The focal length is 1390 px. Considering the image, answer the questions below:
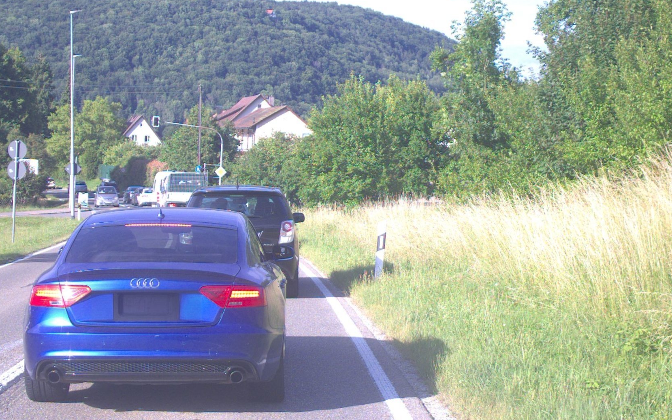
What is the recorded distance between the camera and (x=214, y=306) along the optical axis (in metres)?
8.91

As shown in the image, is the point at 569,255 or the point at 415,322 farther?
the point at 569,255

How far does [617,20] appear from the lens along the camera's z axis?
1124 inches

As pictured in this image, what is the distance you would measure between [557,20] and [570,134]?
8537 millimetres

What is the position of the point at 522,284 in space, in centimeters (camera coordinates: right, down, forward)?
(245, 97, 1829)

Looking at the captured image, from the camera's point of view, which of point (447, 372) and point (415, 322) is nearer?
point (447, 372)

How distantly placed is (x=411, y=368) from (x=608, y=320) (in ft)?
7.20

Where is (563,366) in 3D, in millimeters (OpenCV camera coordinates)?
(1784, 1217, 10907)

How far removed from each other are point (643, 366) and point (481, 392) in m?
1.59

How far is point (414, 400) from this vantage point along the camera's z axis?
10.3 metres

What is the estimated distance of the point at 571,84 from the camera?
28425 mm

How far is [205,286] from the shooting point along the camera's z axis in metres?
8.95

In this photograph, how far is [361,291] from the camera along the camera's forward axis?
20.5 metres

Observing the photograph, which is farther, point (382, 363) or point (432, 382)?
point (382, 363)

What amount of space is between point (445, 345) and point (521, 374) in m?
2.41

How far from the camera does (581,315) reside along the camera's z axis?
539 inches

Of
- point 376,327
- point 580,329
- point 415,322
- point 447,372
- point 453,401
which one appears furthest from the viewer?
point 376,327

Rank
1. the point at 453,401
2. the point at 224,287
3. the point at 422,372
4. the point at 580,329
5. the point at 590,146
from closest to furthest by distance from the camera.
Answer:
the point at 224,287 < the point at 453,401 < the point at 422,372 < the point at 580,329 < the point at 590,146

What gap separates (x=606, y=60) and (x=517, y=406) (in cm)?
1817

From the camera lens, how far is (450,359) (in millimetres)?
11834

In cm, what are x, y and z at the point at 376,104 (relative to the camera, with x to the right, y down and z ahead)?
(180, -470, 6234)

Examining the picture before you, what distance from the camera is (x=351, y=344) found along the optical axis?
1387cm

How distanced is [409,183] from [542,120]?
3510 centimetres
